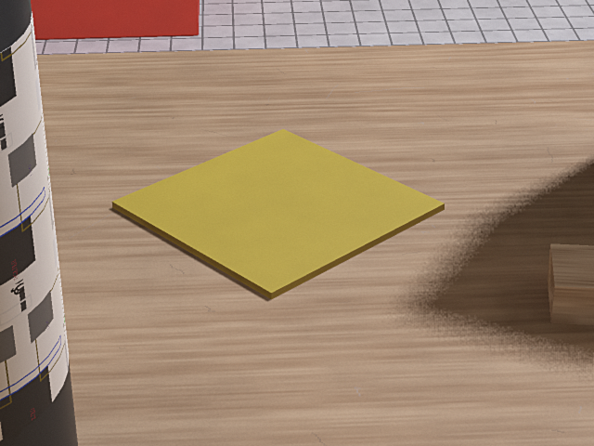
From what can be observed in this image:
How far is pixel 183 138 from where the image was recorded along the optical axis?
26.07 inches

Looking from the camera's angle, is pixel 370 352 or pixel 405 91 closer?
pixel 370 352

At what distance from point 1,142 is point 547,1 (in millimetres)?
2310

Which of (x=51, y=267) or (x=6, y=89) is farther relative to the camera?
(x=51, y=267)

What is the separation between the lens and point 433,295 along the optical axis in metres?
0.543

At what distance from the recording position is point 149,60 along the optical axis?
74.3cm

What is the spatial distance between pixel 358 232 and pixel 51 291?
19.6 cm

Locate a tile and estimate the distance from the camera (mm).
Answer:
(277, 211), 595 mm

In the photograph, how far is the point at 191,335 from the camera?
1.706ft

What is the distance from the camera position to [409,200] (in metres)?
0.603

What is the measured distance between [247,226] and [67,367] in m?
0.166

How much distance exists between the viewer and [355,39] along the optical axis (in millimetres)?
2428

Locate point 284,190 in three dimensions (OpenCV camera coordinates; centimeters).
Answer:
(-0.5, -1.4, 61.1)

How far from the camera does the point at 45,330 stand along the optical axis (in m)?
0.408

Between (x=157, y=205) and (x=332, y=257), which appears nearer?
(x=332, y=257)

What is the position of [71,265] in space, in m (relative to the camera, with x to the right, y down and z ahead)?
(-0.091, 0.017, 0.564)

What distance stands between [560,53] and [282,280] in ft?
0.897

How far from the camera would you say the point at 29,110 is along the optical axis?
37.8 cm
